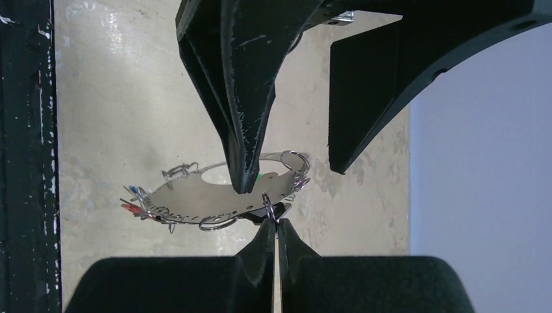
### How far away from the viewer does the surface at x=415, y=228 sit? Roughly is fine.
about 74 cm

### What's the distance from my viewpoint to the surface at x=396, y=84? Roughly is fine.
about 13 cm

### Is the camera closer to the surface at x=55, y=132 than to the surface at x=136, y=139? (yes/no)
yes

### Tell me the distance from the viewpoint to the surface at x=260, y=93. Roughly is fine.
about 9 cm

### Depth of the surface at x=27, y=269 from the viewer? Roughly is fine.
about 30 cm

